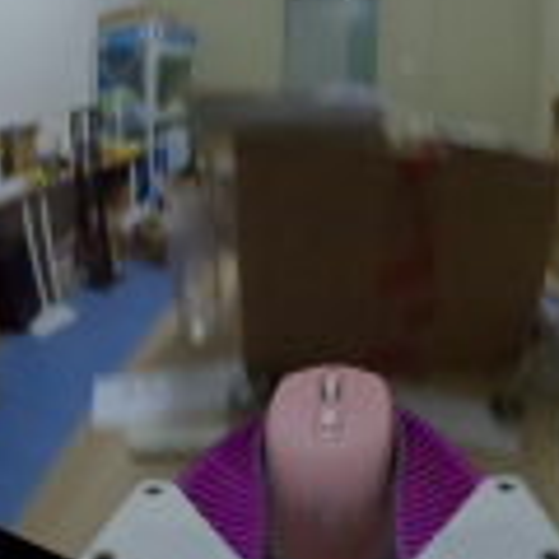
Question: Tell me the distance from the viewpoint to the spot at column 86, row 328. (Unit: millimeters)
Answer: Around 2043 mm.

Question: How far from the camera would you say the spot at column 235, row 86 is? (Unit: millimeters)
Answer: Around 3562 mm.

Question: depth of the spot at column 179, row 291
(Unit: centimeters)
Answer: Around 61.3 cm.

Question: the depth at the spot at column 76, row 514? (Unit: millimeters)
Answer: Around 322 mm.

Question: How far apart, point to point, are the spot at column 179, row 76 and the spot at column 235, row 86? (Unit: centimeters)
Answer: Around 55.3 cm.

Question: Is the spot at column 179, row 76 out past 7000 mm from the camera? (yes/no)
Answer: No.

